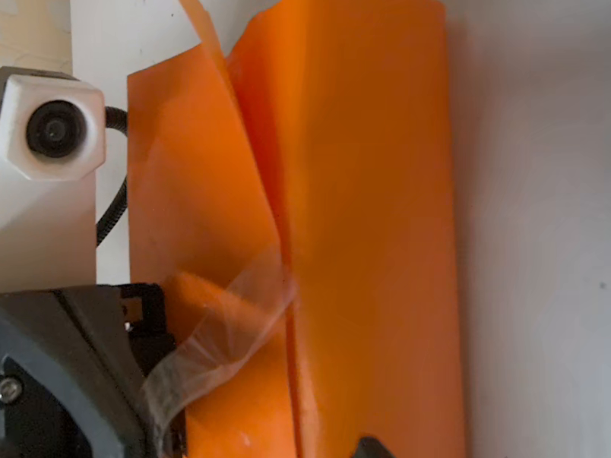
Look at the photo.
Find the depth of the surface at (11, 64). I need it in cm. Return JSON.
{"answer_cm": 67.4}
Is the surface at (336, 456) more than 7 centimetres from where the picture was taken? Return JSON.
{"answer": true}
The surface at (349, 440) closer than 6 centimetres to the lens? Return JSON.
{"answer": false}
Is the surface at (460, 236) or is the surface at (300, 409) the farther one from the camera? Return JSON.
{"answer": "surface at (460, 236)"}
Measure the straight-line distance from the surface at (460, 236) to the surface at (336, 456). I need it in cm. Return JSON.
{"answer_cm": 8.1}
How far away does the surface at (592, 253) sit from the point where this was shot? I need it in cm. Return JSON.
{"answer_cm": 15.7}
What's the camera's distance to the surface at (292, 305)? I need it in cm. Return JSON.
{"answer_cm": 14.2}
